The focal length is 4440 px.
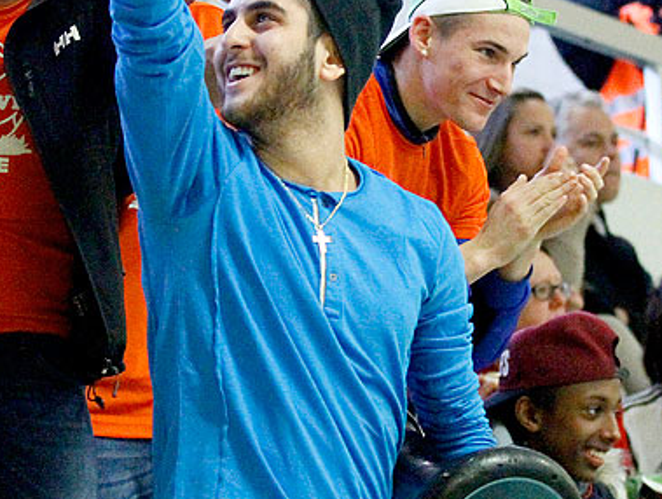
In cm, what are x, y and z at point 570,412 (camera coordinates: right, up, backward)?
(46, -31, -856)

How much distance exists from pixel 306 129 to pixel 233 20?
0.20 meters

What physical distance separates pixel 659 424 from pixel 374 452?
5.43 metres

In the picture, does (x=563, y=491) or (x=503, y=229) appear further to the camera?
(x=503, y=229)

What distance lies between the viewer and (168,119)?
16.6 ft

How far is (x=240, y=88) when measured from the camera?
543cm

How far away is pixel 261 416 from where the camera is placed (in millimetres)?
5047

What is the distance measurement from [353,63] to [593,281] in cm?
645

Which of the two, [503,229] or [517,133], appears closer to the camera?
[503,229]

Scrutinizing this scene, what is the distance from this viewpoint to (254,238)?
5180mm

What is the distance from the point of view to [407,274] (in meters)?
5.40

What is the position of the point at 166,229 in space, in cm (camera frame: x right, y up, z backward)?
(-19, 2, -519)

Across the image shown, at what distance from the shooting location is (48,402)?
5.57 metres

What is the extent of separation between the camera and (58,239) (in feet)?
19.0

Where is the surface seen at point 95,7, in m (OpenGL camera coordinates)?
(-0.31, 0.32, -5.90)

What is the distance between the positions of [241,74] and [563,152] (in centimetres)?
127

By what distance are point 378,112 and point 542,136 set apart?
10.8 ft

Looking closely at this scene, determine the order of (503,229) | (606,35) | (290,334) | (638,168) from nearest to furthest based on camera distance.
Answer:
(290,334) → (503,229) → (606,35) → (638,168)

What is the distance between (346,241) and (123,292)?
1.85 feet

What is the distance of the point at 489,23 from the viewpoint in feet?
23.7

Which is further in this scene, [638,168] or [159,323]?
[638,168]

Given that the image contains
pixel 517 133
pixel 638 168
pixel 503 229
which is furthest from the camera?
pixel 638 168

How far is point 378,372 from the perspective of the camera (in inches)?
206
